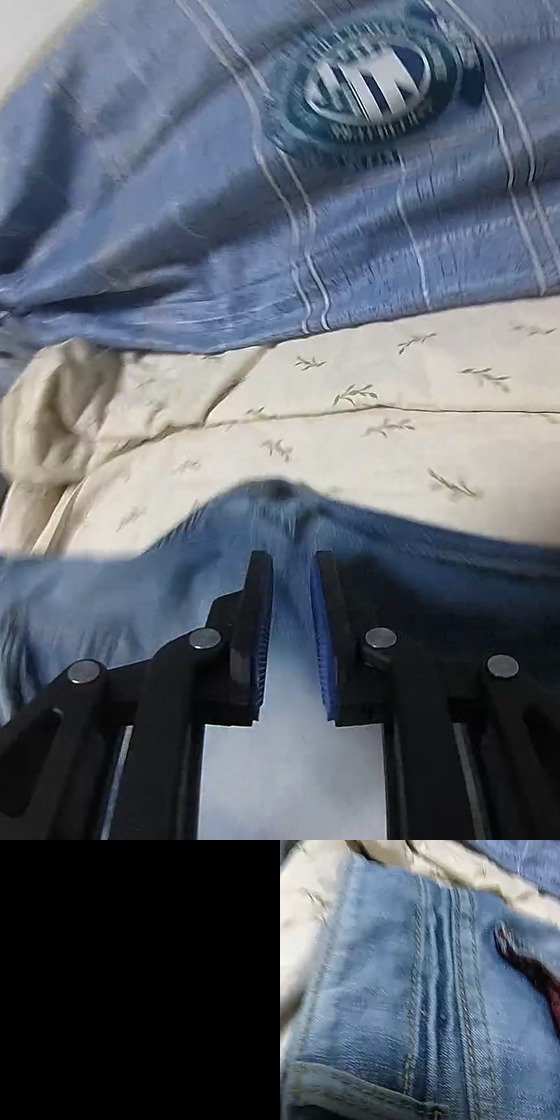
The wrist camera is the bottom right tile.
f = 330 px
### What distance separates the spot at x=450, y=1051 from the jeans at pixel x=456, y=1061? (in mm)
4 millimeters.

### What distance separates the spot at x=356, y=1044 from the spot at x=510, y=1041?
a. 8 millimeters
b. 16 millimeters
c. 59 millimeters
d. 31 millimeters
c. 59 millimeters

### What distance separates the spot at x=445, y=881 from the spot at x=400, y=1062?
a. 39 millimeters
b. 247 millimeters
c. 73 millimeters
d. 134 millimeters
b. 247 millimeters

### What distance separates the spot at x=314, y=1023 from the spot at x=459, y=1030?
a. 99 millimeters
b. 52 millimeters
b. 52 millimeters

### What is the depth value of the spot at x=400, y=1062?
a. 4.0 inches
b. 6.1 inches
a. 4.0 inches

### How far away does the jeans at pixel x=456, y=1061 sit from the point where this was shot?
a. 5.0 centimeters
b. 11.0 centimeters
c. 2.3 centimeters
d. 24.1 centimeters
b. 11.0 centimeters

